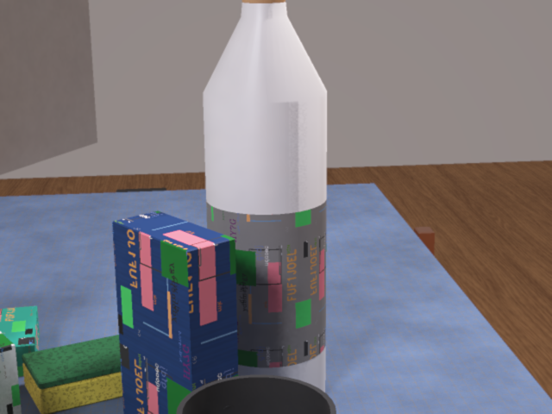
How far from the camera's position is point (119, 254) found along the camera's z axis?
0.611 m

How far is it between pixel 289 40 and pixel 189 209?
604 millimetres

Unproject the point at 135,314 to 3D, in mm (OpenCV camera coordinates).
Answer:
(-92, 70, 610)

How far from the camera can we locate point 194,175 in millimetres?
5116

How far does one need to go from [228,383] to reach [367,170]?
185.67 inches

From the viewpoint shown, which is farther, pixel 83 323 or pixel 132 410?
pixel 83 323

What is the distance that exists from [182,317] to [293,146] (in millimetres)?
143

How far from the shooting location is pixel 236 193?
2.097ft

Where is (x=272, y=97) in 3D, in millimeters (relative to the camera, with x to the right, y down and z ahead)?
(-3, -73, 618)

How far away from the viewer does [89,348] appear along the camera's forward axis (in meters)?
0.734

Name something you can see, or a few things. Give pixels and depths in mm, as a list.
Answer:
- bottle (271, 191): 634 mm

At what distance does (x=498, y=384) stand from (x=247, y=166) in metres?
0.273

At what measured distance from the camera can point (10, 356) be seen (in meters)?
0.638

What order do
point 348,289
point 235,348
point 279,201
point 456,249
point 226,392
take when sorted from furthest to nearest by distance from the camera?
1. point 456,249
2. point 348,289
3. point 279,201
4. point 235,348
5. point 226,392

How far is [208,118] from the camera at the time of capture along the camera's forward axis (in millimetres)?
645

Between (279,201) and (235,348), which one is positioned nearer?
(235,348)

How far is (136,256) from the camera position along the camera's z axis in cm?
59.5

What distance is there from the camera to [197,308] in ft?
1.852
